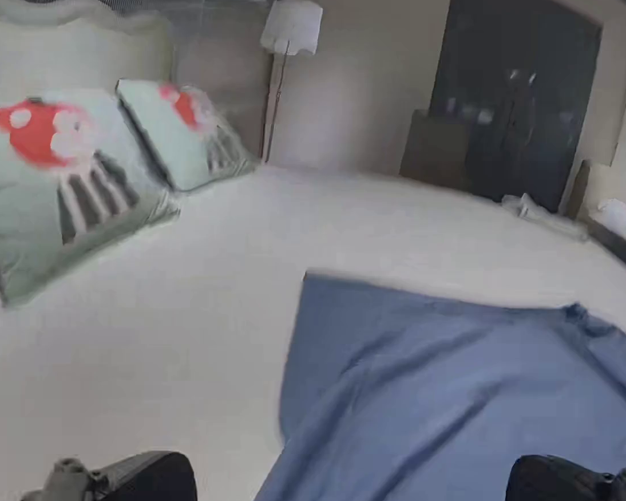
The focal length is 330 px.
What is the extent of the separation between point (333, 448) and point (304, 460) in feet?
0.083

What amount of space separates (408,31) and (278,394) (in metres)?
2.951

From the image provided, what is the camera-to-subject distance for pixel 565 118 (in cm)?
223.4

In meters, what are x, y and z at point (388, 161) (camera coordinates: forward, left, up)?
(2.746, -0.634, 0.789)

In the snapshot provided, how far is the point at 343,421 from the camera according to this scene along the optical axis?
0.248 m

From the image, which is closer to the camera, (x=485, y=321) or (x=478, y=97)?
(x=485, y=321)

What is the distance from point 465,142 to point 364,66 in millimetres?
1215

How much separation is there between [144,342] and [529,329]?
0.504m

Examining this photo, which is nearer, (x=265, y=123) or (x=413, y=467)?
(x=413, y=467)

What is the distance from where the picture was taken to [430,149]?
72.71 inches

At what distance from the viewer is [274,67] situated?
8.429 ft

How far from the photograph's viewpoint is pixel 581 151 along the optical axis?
7.511 feet

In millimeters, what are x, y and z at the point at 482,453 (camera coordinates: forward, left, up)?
(213, -143, -170)

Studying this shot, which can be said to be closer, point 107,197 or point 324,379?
point 324,379

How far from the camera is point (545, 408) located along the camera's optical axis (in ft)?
0.837

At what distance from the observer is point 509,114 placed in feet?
7.789

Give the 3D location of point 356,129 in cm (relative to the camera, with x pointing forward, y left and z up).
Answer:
(268.1, -34.8, 105.0)

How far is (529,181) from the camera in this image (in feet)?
8.348

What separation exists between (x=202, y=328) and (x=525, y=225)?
3.566ft

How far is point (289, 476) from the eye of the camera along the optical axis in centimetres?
19.8

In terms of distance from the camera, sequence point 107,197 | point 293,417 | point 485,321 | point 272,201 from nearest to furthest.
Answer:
1. point 293,417
2. point 485,321
3. point 107,197
4. point 272,201

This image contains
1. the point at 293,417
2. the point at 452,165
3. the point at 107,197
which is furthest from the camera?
the point at 452,165

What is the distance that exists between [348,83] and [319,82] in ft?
0.795
